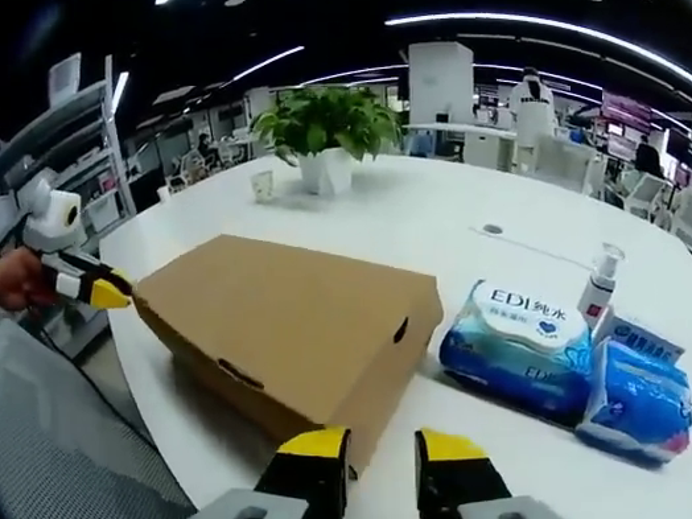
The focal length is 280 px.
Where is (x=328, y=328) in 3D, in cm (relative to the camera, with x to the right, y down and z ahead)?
(-1.1, 4.0, 16.1)

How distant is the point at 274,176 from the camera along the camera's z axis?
111.8 centimetres

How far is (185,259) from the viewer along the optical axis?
0.286 m

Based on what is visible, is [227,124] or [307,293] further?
[227,124]

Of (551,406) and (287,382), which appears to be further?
(551,406)

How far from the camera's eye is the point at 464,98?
4294mm

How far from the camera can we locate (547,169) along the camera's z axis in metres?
1.539

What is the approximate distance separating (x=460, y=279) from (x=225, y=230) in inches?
21.42

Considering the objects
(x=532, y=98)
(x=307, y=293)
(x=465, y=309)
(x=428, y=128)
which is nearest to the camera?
(x=307, y=293)

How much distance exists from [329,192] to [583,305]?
2.159ft

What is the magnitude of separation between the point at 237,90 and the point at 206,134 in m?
1.230

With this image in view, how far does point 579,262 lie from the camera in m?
0.366

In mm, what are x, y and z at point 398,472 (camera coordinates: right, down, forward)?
(35, 159, 163)

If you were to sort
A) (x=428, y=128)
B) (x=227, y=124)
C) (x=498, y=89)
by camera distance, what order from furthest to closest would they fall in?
(x=227, y=124) → (x=498, y=89) → (x=428, y=128)

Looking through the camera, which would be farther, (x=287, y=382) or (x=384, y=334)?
(x=384, y=334)

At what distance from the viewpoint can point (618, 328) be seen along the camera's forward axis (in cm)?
17.5

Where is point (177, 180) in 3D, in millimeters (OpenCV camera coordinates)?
(-2966, -1480, 4123)

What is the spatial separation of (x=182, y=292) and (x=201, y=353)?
0.090 m

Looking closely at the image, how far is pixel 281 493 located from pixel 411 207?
1.969 ft

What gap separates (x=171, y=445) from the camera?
0.193 meters

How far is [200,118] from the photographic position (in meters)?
5.200

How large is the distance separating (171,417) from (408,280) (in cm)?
28.3

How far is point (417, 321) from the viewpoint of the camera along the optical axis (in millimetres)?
185
